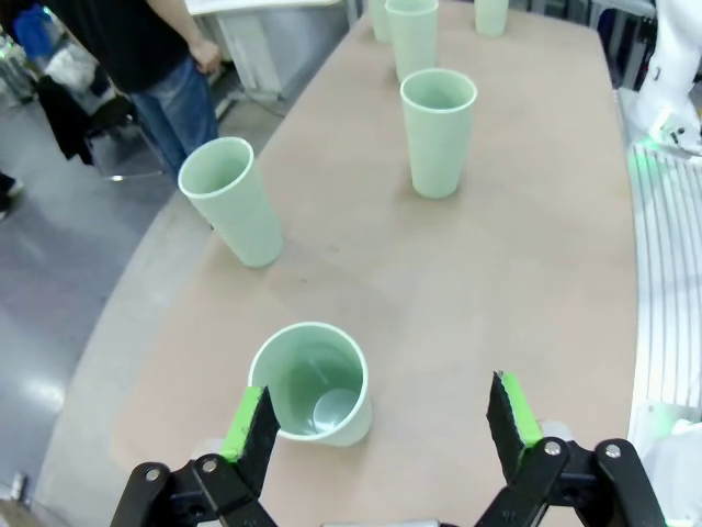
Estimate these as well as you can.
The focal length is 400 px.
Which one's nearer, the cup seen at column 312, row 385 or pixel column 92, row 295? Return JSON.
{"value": "cup seen at column 312, row 385"}
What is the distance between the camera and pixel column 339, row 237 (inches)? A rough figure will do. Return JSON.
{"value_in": 21}
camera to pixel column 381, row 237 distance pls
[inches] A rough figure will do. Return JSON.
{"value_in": 21}
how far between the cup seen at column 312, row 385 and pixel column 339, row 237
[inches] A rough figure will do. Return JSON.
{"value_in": 9}
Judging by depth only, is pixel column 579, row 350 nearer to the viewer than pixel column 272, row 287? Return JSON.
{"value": true}
